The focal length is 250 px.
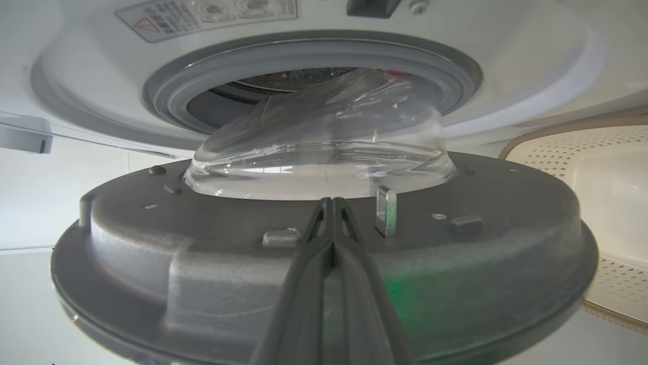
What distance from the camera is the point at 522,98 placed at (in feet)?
0.776

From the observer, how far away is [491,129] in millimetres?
317

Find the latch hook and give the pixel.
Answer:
(387, 202)

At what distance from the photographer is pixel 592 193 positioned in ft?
1.158

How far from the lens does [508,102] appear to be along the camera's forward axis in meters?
0.249

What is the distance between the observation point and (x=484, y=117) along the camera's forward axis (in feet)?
0.963

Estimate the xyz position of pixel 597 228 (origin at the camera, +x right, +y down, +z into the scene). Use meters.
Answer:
(0.434, 0.045, 0.366)

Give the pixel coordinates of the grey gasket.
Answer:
(167, 96)

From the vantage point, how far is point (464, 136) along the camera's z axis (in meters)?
0.357

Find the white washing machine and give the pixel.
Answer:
(506, 61)

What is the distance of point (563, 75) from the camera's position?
0.186m

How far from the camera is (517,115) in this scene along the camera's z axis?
0.873ft
